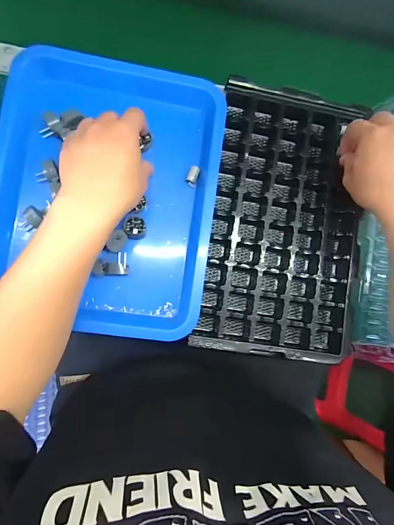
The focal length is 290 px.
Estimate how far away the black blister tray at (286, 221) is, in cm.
39.3
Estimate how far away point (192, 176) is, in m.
0.381
